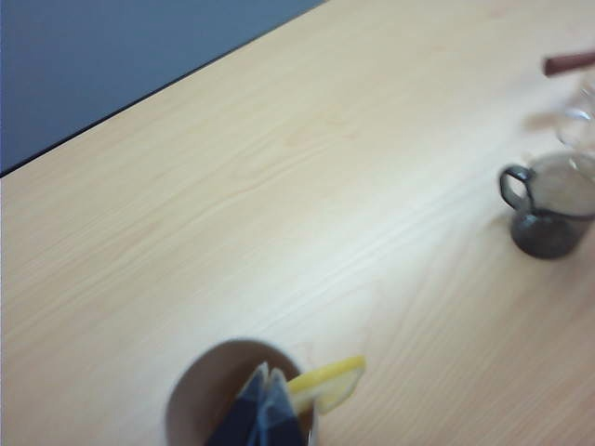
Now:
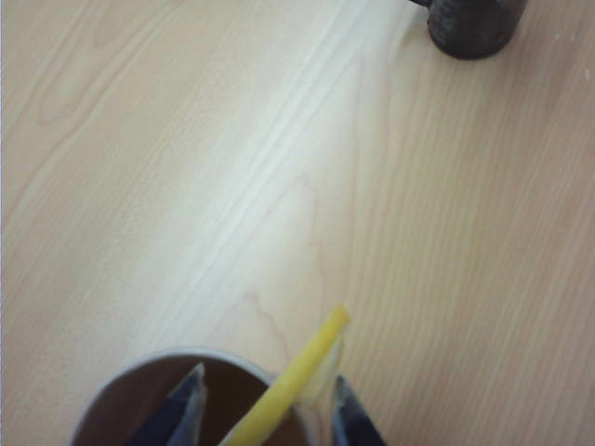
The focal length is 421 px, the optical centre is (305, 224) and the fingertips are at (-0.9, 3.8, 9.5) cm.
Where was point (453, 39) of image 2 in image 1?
[523, 237]
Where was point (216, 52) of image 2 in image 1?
[357, 178]
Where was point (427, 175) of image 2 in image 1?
[466, 320]
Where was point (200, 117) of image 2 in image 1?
[327, 216]
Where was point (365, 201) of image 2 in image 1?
[414, 318]
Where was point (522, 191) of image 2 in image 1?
[530, 363]
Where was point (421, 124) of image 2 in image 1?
[477, 285]
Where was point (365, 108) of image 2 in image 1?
[442, 256]
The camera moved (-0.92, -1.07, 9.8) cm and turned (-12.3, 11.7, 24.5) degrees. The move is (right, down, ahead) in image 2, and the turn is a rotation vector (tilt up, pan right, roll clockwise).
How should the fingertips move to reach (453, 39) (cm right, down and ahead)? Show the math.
Match in image 1: (523, 237)
Lens distortion: small
Without the rotation = (523, 237) rotated by (12.3, -11.7, -24.5) degrees = (399, 80)
Disparity in x = 399 - 453 = -54 px
Pixels from centre = 399 - 305 = 94 px
Depth = (focal length * move right - pixels from centre * move ahead) / disparity = (421 * (-0.92) - 94 * 9.8) / (-54) = (-387.32 - 921.2) / (-54) = -1308.52 / (-54) = 24.2 cm
Right of the camera = (x - centre x) * depth / focal length = (453 - 305) * 24.2 / 421 = 8.5 cm
Down from the camera = (y - centre y) * depth / focal length = (39 - 224) * 24.2 / 421 = -10.6 cm
Offset = (right, down, depth) - fingertips = (8.5, -10.6, 24.2) - (-0.9, 3.8, 9.5) = (9.4, -14.4, 14.7) cm
Between the fingers? no
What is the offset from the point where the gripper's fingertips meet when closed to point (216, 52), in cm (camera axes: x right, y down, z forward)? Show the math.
Match in image 1: (357, 178)
Lens distortion: small
Without the rotation = (357, 178) rotated by (12.3, -11.7, -24.5) degrees = (229, 85)
Disparity in y = 85 - 52 = 33 px
Pixels from centre = 85 - 224 = -139 px
Depth = (focal length * move down - pixels from centre * move ahead) / disparity = (421 * (-1.07) - (-139) * 9.8) / 33 = (-450.47 - (-1362.2)) / 33 = 911.73 / 33 = 27.6 cm
Right of the camera = (x - centre x) * depth / focal length = (216 - 305) * 27.6 / 421 = -5.8 cm
Down from the camera = (y - centre y) * depth / focal length = (52 - 224) * 27.6 / 421 = -11.3 cm
Offset = (right, down, depth) - fingertips = (-5.8, -11.3, 27.6) - (-0.9, 3.8, 9.5) = (-4.9, -15.1, 18.1) cm
Between the fingers? no
